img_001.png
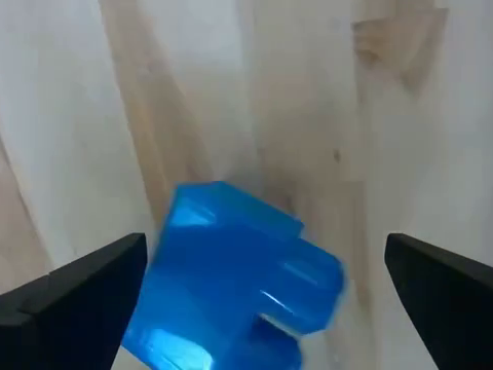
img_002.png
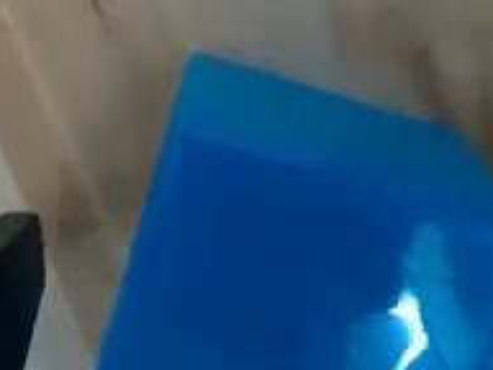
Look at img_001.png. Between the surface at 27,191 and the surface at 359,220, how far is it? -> It comes to 5.3 inches.
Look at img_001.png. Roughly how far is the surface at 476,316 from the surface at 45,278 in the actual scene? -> 3.7 inches
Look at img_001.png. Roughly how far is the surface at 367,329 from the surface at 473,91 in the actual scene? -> Roughly 4.6 inches.
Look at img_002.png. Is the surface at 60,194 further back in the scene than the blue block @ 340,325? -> yes
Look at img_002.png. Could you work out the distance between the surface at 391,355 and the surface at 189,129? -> 1.3 inches or so.
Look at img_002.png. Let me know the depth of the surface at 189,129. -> Its depth is about 3.4 inches.
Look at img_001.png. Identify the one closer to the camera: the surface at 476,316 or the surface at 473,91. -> Closer: the surface at 476,316
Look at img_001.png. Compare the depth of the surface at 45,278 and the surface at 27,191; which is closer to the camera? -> The surface at 45,278, by the look of it.
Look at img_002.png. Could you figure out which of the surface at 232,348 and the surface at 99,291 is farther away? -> The surface at 99,291 lies farther out.
